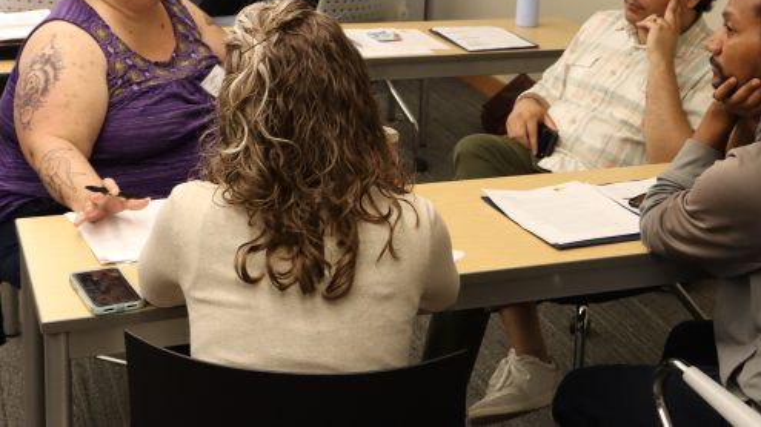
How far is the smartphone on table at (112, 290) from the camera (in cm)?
185.4
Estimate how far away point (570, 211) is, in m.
2.314
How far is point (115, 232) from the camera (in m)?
2.090
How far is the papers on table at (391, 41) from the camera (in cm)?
379.1
